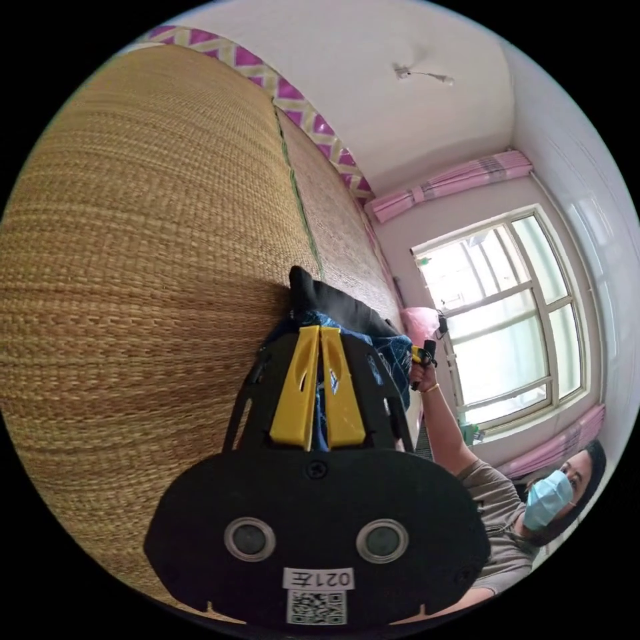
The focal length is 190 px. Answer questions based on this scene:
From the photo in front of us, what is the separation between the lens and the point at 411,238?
1.674 metres

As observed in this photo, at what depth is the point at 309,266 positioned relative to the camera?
308 millimetres

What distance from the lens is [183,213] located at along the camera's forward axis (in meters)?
0.125

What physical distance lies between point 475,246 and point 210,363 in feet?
7.611

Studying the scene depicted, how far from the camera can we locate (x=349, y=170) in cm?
143.6

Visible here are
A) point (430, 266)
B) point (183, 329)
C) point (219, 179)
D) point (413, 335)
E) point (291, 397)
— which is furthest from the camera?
point (430, 266)

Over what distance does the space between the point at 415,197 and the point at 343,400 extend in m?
2.142

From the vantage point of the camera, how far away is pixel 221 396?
123 millimetres

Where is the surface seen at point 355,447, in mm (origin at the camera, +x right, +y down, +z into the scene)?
(11, 46, 60)

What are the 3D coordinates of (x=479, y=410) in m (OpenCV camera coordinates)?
(1.643, 0.919, 1.429)

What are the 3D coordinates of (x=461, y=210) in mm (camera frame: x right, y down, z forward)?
(1393, -1160, 1387)

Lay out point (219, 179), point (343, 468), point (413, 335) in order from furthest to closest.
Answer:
point (413, 335) > point (219, 179) > point (343, 468)

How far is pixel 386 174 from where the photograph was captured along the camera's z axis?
1517 millimetres

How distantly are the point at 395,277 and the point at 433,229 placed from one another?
66.6 centimetres

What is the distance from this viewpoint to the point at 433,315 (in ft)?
3.897

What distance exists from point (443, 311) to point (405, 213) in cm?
110.5

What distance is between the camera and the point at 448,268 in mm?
1628

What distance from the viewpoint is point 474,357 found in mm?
1501

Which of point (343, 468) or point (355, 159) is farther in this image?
point (355, 159)

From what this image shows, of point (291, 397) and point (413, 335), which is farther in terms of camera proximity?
point (413, 335)

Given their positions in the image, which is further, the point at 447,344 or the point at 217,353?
the point at 447,344

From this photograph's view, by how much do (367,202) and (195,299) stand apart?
7.335ft

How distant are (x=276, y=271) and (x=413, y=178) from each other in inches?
89.14
